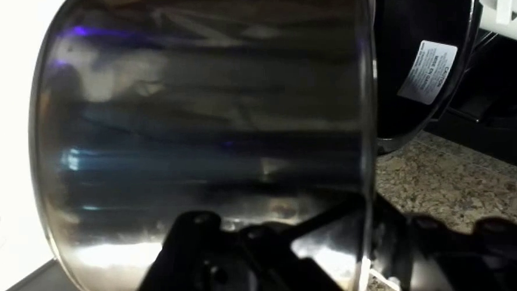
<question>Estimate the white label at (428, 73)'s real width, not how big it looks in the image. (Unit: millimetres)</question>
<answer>41 millimetres</answer>
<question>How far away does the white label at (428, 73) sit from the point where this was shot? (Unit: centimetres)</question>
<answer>48.7 centimetres</answer>
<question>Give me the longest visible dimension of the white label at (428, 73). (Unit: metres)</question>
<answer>0.069 metres</answer>
